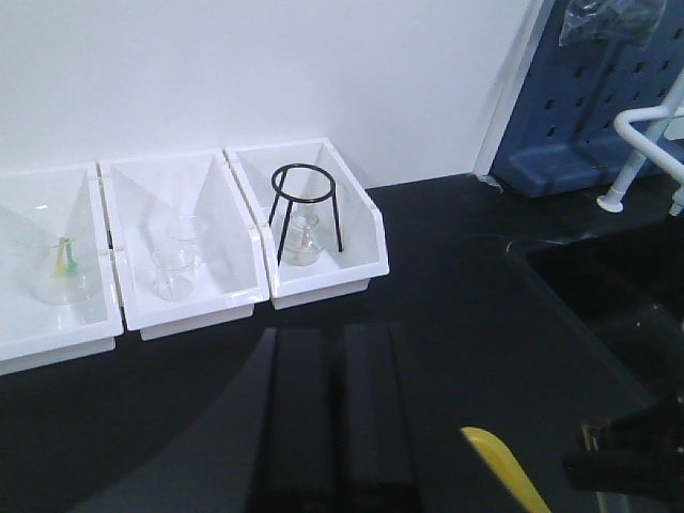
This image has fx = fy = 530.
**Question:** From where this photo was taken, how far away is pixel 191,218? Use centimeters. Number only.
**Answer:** 75.0

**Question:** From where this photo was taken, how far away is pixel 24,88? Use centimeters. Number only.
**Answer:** 57.7

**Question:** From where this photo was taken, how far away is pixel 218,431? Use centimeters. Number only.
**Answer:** 8.0

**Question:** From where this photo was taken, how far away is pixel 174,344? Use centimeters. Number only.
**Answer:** 61.1

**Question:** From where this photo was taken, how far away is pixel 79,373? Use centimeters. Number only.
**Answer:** 57.0

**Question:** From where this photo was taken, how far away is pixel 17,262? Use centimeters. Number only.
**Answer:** 63.8

